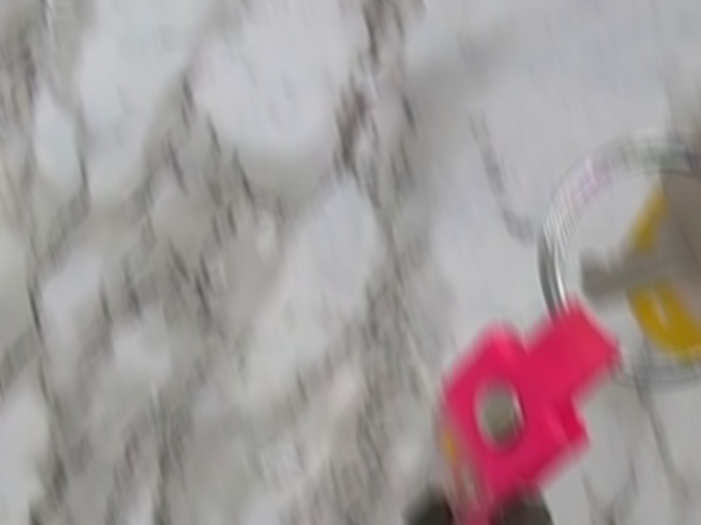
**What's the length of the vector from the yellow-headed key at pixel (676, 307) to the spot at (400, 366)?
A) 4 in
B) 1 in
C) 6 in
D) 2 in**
C

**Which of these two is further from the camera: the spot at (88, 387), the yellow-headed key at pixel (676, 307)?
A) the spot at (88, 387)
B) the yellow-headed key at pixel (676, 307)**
A

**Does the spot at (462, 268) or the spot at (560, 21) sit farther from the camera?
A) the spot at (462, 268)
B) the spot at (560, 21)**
B

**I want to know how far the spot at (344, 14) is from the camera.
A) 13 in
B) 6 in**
A

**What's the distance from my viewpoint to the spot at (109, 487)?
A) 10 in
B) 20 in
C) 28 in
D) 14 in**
A

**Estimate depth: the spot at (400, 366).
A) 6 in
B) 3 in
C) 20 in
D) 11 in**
D

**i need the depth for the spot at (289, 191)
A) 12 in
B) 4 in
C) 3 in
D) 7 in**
A

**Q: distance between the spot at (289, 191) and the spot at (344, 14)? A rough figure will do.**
3 in

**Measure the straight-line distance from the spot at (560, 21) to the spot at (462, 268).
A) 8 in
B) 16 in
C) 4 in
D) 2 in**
C

